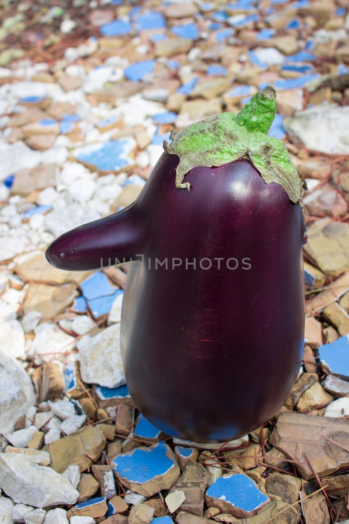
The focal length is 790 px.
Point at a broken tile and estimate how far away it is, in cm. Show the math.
Position in the image: (147, 469)
Endpoints: (114, 472), (178, 466)
Apparent span = sqrt((178 - 114)^2 + (472 - 466)^2) = 64 px
Physical span ≈ 3.3 cm
Depth = focal length * physical span / apparent span = 790 * 3.3 / 64 = 40.7 cm
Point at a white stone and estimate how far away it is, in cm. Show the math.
Position in the image: (102, 358)
Endpoints: (101, 332), (103, 385)
Apparent span = sqrt((103 - 101)^2 + (385 - 332)^2) = 53 px
Physical span ≈ 3.2 cm
Depth = focal length * physical span / apparent span = 790 * 3.2 / 53 = 47.7 cm
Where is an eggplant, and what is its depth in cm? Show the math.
Position in the image: (208, 277)
Endpoints: (198, 439), (218, 115)
Apparent span = sqrt((218 - 198)^2 + (439 - 115)^2) = 325 px
Physical span ≈ 15.0 cm
Depth = focal length * physical span / apparent span = 790 * 15.0 / 325 = 36.5 cm
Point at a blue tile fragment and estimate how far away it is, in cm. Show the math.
Position in the image: (238, 493)
Endpoints: (213, 483), (265, 503)
Apparent span = sqrt((265 - 213)^2 + (503 - 483)^2) = 56 px
Physical span ≈ 2.8 cm
Depth = focal length * physical span / apparent span = 790 * 2.8 / 56 = 39.5 cm
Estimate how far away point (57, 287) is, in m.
0.573
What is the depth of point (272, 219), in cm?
34.9
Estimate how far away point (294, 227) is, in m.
0.360
